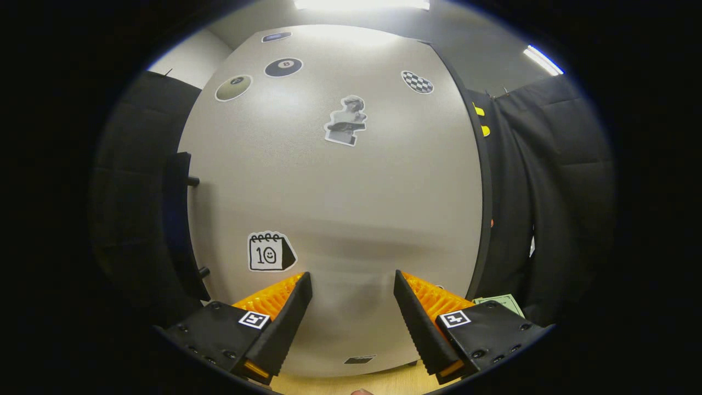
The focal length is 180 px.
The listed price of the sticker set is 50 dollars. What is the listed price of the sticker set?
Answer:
The listed price of the sticker set is 50 dollars.
What depth does the camera see point (260, 284) at? Tell me briefly.
Answer:
Around 0.122 meters.
I need the actual distance from point (258, 192) to the stickered door @ (340, 192), not the on-screen one. Tell me briefly.
Answer:
Roughly 0.066 meters.
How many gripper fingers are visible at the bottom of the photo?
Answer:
There are two gripper fingers visible.
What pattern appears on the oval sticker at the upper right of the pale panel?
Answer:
The sticker bears a black and white checkered pattern.
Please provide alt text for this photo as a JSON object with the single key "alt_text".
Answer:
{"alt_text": "A fisheye view of a robotic gripper in front of a pale panel decorated with assorted stickers, with dark curtains on either side."}
